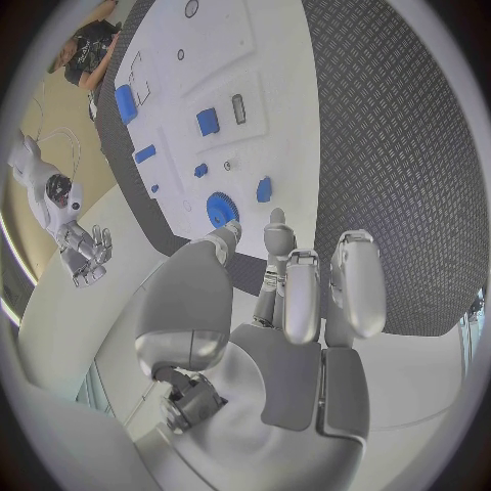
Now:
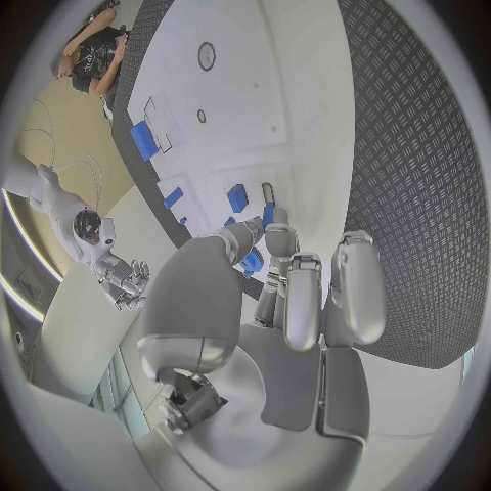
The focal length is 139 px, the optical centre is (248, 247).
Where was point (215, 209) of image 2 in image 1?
[186, 159]
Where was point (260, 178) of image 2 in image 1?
[230, 95]
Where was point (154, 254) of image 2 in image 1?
[131, 257]
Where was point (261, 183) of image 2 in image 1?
[231, 100]
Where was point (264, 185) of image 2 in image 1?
[234, 99]
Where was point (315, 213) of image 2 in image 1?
[288, 119]
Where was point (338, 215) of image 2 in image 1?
[312, 115]
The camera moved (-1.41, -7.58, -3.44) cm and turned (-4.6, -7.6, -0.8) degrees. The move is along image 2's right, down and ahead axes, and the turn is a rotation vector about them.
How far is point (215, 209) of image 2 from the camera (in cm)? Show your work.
In image 1: (186, 159)
Lens distortion: too large to triangulate
Estimated depth ~ 22.5 cm
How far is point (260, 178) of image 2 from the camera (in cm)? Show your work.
In image 1: (230, 95)
Lens distortion: too large to triangulate
Estimated depth ~ 13.4 cm
